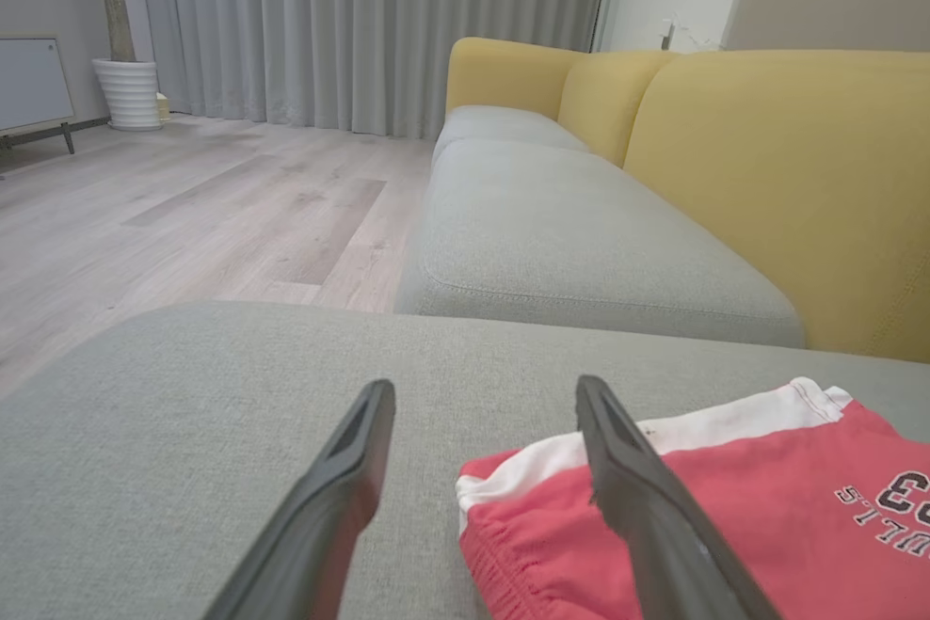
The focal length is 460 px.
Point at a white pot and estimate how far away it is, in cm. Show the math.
Pixel: (124, 76)
Edges: (105, 96), (155, 92)
Apparent size = √((155 - 105)² + (96 - 92)²) = 50 px
Actual size ≈ 27.2 cm
Distance = focal length × actual size / apparent size = 460 × 27.2 / 50 = 250.2 cm
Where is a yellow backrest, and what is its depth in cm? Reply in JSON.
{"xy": [877, 168], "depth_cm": 57.8}
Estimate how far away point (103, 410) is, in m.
0.27
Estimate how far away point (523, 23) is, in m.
3.13
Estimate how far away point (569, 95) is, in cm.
229.6
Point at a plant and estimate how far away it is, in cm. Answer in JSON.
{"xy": [124, 24], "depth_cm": 247.7}
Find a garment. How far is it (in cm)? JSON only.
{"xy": [889, 554], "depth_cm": 19.9}
